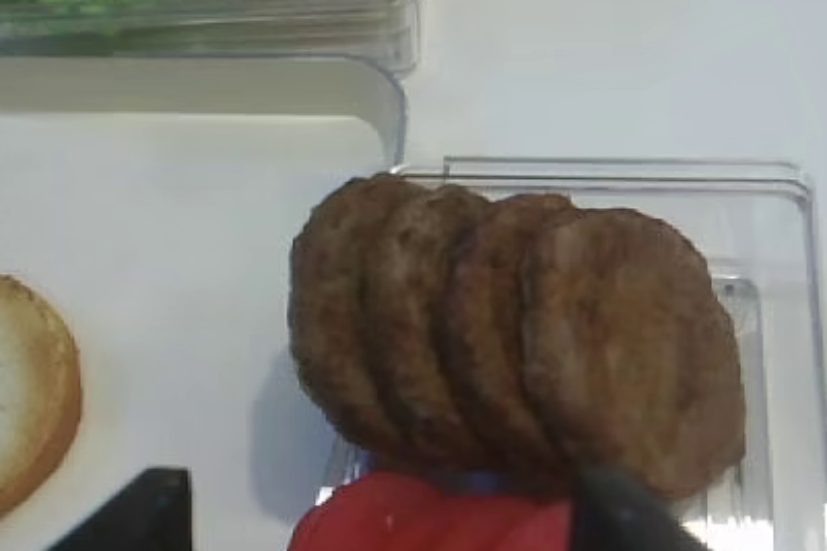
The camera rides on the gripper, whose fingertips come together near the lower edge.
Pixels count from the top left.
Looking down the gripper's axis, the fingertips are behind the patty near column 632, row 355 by 6.5 inches.
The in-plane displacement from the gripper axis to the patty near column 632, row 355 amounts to 2.9 inches right and 1.8 inches down.
